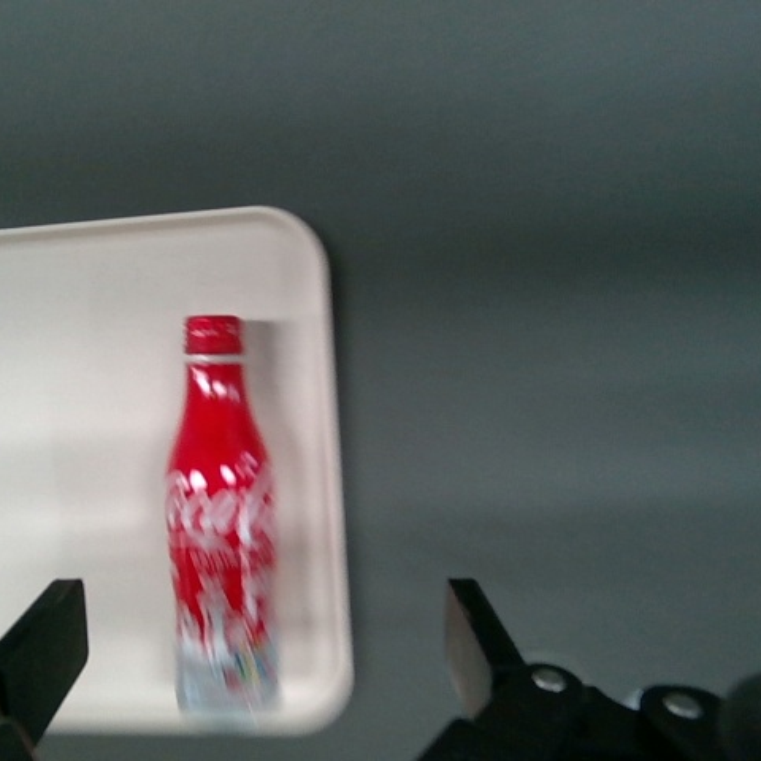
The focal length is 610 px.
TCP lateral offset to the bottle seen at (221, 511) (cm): left 3
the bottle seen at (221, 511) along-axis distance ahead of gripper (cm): 13
